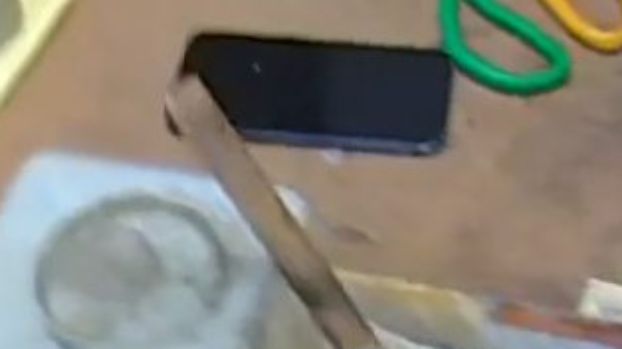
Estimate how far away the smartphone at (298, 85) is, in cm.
65.3
